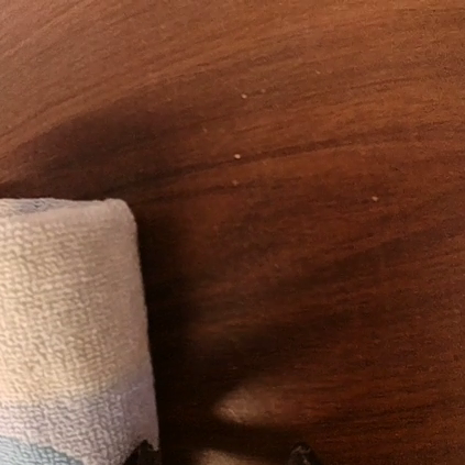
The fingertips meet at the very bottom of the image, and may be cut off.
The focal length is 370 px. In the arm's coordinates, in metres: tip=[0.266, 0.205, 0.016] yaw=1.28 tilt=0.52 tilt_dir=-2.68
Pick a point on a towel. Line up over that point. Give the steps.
Towel: at (17, 302)
Where the gripper would land: (232, 448)
Error right in the picture ≈ -0.029 m
Error up in the picture ≈ 0.048 m
Picture right, in the arm's axes = (cos(yaw), sin(yaw)) = (cos(1.28), sin(1.28)) = (0.287, 0.958)
Picture up, in the arm's axes = (-sin(yaw), cos(yaw)) = (-0.958, 0.287)
Move = error right × picture right + error up × picture up = -0.029 × (0.287, 0.958) + 0.048 × (-0.958, 0.287) = (-0.054, -0.014) m
New position = tip + move = (0.266, 0.205) + (-0.054, -0.014) = (0.212, 0.191) m
Distance to move = √((-0.054)² + (-0.014)²) = 0.056 m
Lined up before the move (within 0.02 m)? 0.056 ≥ 0.02, so no
